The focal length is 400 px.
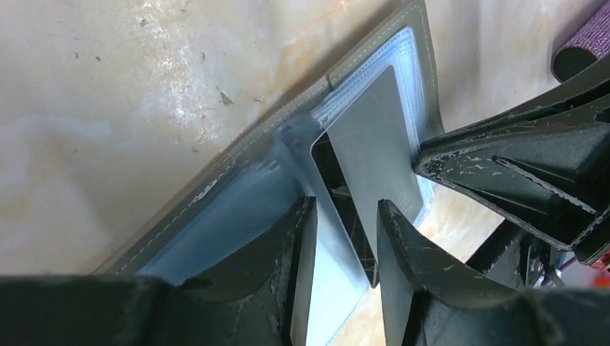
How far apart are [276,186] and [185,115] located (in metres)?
0.04

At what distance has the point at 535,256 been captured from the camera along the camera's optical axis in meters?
0.37

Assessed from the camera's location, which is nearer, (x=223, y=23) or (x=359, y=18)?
(x=223, y=23)

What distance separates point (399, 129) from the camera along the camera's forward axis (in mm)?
172

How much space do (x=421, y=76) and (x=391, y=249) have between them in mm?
106

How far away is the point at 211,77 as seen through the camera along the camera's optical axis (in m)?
0.12

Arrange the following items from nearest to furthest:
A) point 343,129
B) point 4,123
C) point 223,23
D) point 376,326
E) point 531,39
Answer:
point 4,123 → point 223,23 → point 343,129 → point 376,326 → point 531,39

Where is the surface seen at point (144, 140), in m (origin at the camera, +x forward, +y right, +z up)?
(0.114, -0.043, 0.009)

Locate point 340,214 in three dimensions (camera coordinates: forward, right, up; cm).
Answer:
(16.3, 1.5, -1.7)

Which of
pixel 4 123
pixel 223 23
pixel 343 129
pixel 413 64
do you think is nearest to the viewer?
pixel 4 123

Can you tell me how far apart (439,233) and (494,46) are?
11.8cm

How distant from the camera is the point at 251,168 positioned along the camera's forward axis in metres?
0.14

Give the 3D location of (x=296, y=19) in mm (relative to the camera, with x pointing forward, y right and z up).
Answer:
(134, -3, 52)

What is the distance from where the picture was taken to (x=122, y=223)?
0.383 feet

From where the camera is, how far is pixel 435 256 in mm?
89

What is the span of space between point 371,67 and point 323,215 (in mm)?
60

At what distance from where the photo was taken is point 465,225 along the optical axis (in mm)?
266

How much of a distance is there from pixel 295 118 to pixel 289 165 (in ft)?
0.05

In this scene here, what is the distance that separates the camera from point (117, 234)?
0.12m

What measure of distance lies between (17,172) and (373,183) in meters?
0.12

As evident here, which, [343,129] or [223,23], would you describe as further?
[343,129]

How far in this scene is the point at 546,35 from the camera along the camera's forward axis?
0.27 meters

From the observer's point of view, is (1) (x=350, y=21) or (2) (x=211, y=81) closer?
(2) (x=211, y=81)
